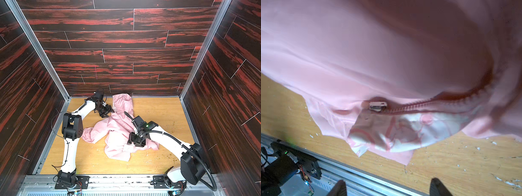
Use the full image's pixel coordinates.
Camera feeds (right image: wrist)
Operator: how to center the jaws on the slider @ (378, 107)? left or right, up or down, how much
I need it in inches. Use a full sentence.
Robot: Relative to where the gripper currently aims, the slider @ (378, 107) lies 0.2 inches left and 1.0 inches up.
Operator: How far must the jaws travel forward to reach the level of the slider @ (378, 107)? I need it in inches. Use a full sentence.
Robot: The axial distance from the jaws to the slider @ (378, 107) is 2.2 inches.
